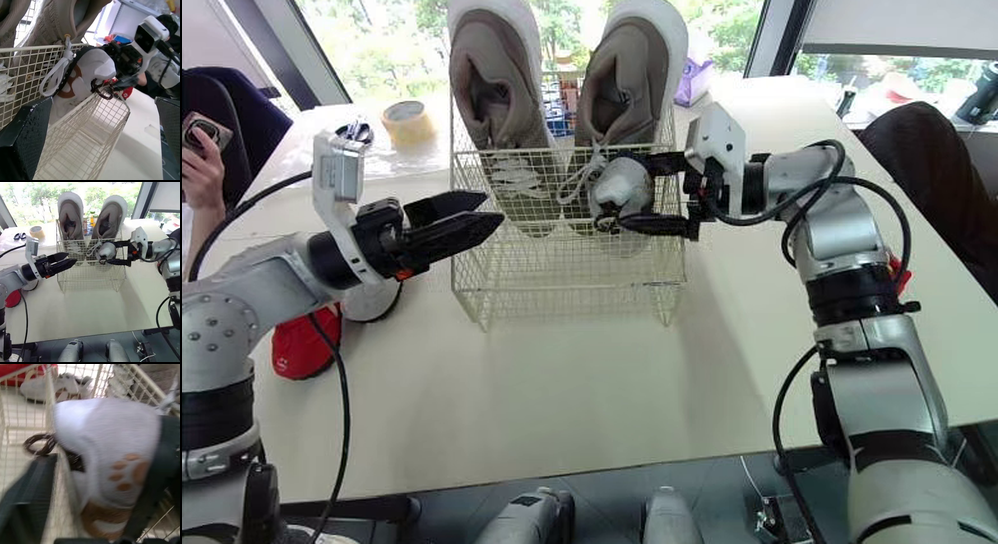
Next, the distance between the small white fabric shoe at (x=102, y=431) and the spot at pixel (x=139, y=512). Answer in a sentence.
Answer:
The vector from the small white fabric shoe at (x=102, y=431) to the spot at pixel (x=139, y=512) has a length of 4.4 centimeters.
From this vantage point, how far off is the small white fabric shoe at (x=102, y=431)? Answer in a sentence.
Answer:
The small white fabric shoe at (x=102, y=431) lies at roughly 7.6 centimeters from the camera.
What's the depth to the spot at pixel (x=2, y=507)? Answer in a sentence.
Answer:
The depth of the spot at pixel (x=2, y=507) is 6.2 centimeters.
